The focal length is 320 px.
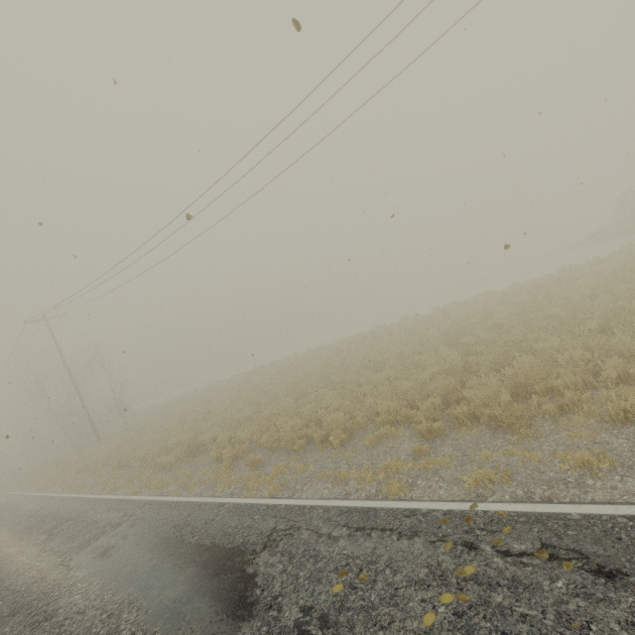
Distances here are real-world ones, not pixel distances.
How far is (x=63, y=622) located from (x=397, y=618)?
6206 mm

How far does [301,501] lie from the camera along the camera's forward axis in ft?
21.3

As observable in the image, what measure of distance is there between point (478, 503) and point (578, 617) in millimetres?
1786

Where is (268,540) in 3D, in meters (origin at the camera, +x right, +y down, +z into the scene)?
(-0.87, 3.95, 5.62)

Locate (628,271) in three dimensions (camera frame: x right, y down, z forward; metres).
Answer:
(11.88, -1.76, 12.12)

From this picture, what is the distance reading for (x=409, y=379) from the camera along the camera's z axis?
11273mm

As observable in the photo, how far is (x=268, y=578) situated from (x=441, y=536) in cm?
260

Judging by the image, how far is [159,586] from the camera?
5527 millimetres

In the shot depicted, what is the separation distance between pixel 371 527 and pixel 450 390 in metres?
4.36

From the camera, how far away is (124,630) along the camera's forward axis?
4.84 meters

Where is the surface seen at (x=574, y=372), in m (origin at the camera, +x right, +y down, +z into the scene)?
(5.67, 1.21, 6.99)

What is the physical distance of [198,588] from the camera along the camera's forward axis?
16.7 ft

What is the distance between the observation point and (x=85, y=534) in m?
9.22

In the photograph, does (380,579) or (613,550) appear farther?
(380,579)

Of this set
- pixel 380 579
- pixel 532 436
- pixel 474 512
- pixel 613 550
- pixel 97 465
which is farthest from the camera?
pixel 97 465

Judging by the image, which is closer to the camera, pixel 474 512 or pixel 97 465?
pixel 474 512

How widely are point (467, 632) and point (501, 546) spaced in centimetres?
110

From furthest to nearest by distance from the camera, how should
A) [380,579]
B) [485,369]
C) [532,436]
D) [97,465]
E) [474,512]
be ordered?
[97,465]
[485,369]
[532,436]
[474,512]
[380,579]

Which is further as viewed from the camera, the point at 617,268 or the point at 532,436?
the point at 617,268

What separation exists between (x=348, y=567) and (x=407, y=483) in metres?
2.01

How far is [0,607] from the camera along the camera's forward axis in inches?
277

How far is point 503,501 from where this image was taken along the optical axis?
4512mm
